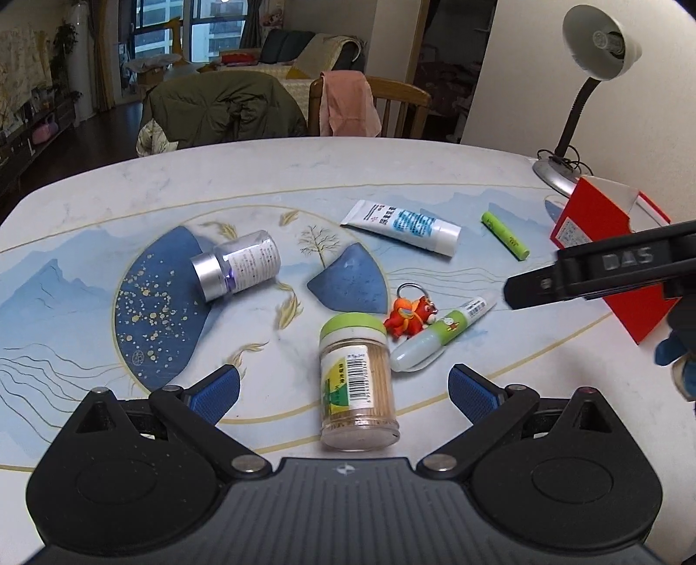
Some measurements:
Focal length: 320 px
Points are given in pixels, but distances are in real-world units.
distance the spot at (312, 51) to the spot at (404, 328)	2394 millimeters.
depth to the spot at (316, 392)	217 millimeters.
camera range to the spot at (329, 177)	431 millimeters.
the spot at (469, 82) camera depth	3155 millimeters.
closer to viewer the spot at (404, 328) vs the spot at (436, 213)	The spot at (404, 328).
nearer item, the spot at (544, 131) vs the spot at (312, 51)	The spot at (544, 131).
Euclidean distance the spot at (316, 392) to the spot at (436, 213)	287 millimeters.
